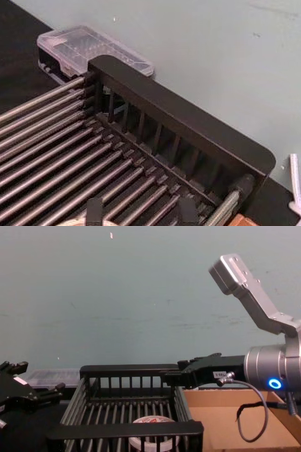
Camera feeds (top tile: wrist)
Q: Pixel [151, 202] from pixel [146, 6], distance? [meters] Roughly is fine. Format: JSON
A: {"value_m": 0.25}
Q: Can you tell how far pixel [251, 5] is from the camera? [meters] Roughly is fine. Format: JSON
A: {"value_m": 0.33}
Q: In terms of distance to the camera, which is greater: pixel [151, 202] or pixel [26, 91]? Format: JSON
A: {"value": "pixel [26, 91]"}
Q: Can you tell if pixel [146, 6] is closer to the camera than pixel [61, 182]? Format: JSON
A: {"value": false}
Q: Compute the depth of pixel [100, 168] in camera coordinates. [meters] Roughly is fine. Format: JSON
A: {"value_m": 0.35}
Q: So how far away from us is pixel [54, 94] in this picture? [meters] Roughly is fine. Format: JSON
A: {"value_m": 0.33}
